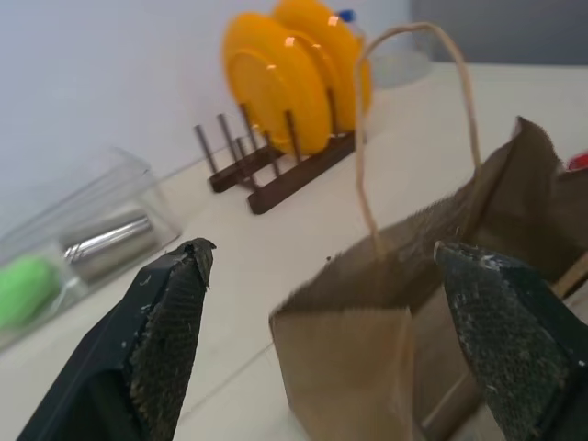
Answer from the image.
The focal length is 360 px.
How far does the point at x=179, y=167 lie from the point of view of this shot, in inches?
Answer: around 23.7 inches
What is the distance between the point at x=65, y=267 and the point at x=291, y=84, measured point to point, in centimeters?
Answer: around 32.4 centimeters
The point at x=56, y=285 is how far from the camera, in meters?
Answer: around 0.399 meters
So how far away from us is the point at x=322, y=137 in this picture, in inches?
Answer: around 17.5 inches
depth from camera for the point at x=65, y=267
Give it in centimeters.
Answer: around 39.8 centimeters
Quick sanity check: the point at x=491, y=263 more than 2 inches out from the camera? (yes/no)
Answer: yes
